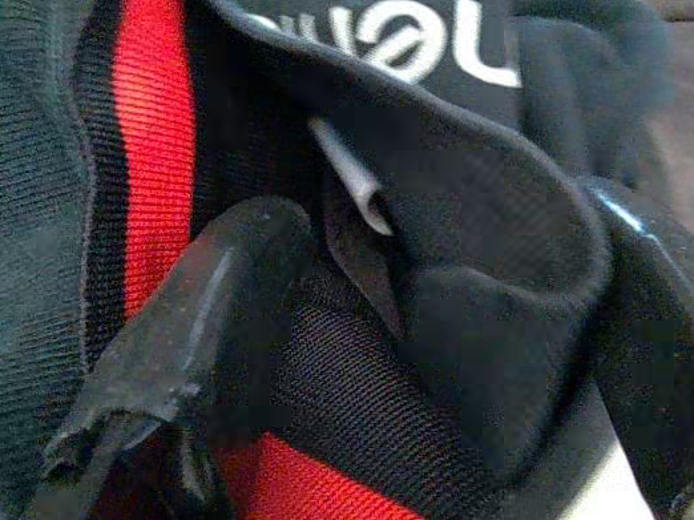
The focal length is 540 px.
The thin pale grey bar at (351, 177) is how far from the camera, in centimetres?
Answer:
It's about 10.2 centimetres away.
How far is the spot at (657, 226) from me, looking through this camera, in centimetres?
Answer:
About 7.0 centimetres from the camera.
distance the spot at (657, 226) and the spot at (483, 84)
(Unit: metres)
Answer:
Best guess: 0.052 metres.
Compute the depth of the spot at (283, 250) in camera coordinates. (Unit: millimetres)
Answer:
The depth is 86 millimetres.
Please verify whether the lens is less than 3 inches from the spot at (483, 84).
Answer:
no
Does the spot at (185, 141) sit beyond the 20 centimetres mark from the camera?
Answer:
no
